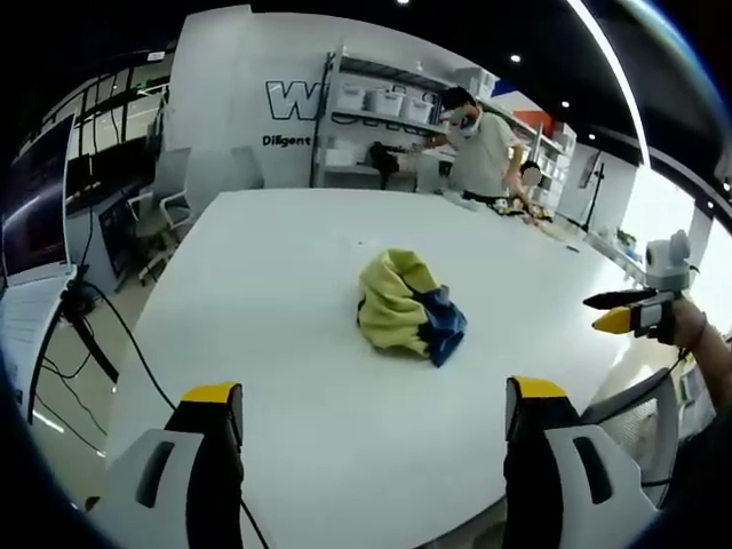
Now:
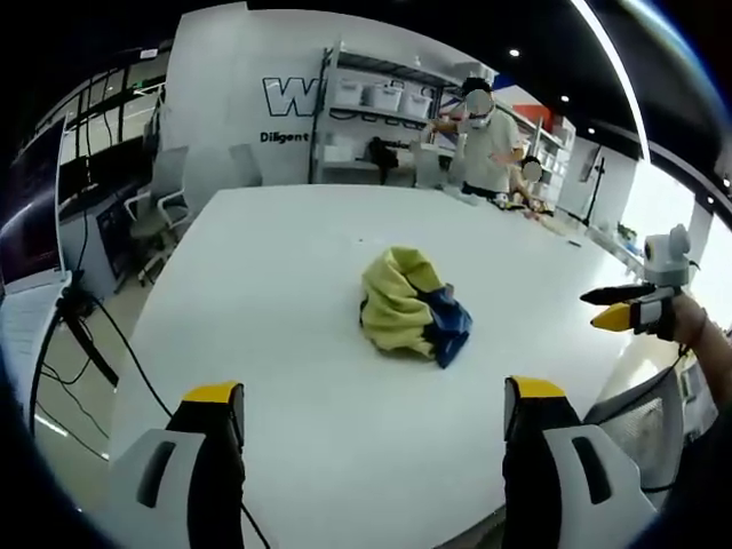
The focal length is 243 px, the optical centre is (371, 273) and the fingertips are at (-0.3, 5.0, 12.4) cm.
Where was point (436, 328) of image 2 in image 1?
[430, 328]
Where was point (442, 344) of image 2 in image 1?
[436, 343]
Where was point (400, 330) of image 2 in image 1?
[396, 328]
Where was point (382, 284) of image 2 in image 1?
[379, 284]
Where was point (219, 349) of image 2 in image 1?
[219, 346]
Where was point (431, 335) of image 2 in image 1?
[426, 334]
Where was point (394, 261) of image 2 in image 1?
[390, 262]
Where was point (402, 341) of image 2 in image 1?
[397, 339]
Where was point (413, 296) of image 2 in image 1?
[409, 297]
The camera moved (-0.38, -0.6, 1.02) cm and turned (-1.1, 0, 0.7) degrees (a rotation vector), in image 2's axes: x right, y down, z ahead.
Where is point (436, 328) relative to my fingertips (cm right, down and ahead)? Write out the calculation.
In image 1: (430, 328)
Lens distortion: small
Corrected for the turn = (430, 328) rotated by (1.1, 0, -0.7) degrees = (430, 322)
Parallax in x = 430 - 436 = -6 px, too small to triangulate
Estimated depth ≈ 31.5 cm
Right of the camera ≈ 8.8 cm
Down from the camera ≈ 7.4 cm
From the fingertips = (right, down, depth) - fingertips = (8.8, 7.4, 31.5) - (-0.3, 5.0, 12.4) = (9.1, 2.4, 19.1) cm
Is that point where the fingertips would close? no
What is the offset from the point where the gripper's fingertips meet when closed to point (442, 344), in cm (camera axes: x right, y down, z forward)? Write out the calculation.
In image 1: (436, 343)
Lens distortion: small
Corrected for the turn = (436, 343) rotated by (1.1, 0, -0.7) degrees = (436, 337)
Parallax in y = 337 - 344 = -7 px, too small to triangulate
Estimated depth ≈ 31.4 cm
Right of the camera ≈ 9.7 cm
Down from the camera ≈ 9.8 cm
From the fingertips = (right, down, depth) - fingertips = (9.7, 9.8, 31.4) - (-0.3, 5.0, 12.4) = (10.0, 4.8, 19.0) cm
Is that point where the fingertips would close? no
